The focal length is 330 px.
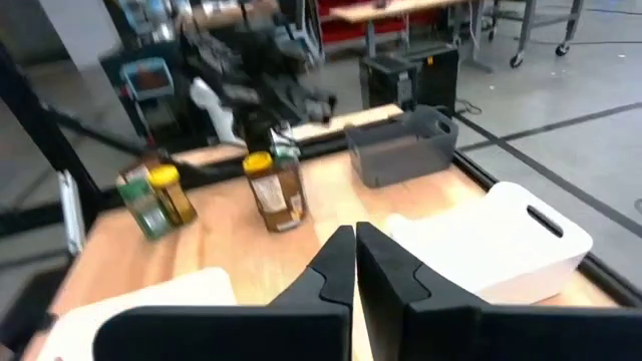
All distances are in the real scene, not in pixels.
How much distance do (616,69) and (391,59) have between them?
2317 millimetres

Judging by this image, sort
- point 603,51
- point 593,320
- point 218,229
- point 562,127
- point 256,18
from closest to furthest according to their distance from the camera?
1. point 593,320
2. point 256,18
3. point 218,229
4. point 562,127
5. point 603,51

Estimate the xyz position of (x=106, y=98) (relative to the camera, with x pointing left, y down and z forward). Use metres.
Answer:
(2.480, -0.945, 3.671)

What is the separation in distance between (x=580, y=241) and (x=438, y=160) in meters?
0.291

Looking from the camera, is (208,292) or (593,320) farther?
(208,292)

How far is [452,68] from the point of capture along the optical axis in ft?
8.383

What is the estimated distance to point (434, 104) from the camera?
8.708 feet

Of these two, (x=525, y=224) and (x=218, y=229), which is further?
(x=218, y=229)

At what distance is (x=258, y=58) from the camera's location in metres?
0.502

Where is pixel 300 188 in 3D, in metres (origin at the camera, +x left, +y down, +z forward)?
(0.038, 0.010, 0.517)

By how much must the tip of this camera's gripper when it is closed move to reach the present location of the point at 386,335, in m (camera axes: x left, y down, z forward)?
(-0.003, 0.015, -0.039)

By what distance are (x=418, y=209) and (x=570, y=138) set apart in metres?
2.336

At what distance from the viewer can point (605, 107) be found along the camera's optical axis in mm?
2523

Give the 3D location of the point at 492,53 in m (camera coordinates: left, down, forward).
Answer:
(-2.015, -1.538, 3.875)

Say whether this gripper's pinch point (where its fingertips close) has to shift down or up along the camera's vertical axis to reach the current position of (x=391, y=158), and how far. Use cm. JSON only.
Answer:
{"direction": "up", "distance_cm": 5.9}

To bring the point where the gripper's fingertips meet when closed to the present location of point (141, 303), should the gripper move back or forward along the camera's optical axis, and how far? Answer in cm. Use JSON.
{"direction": "forward", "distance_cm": 27.7}

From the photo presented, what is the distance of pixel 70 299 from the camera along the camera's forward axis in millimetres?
490

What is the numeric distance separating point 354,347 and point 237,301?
176 millimetres

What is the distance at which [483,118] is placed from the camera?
2.677 meters

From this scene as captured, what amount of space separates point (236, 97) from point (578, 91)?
337.3 cm

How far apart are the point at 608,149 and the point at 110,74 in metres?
3.419

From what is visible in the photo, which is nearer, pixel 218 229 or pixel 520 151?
pixel 218 229

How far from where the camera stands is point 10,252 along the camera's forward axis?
194.3 centimetres

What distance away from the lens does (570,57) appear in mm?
3451

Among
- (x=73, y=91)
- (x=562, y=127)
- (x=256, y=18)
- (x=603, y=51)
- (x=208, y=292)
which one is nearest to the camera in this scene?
(x=208, y=292)

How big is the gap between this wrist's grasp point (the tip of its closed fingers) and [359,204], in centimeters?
47.9

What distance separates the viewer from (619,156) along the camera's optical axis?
6.589 ft
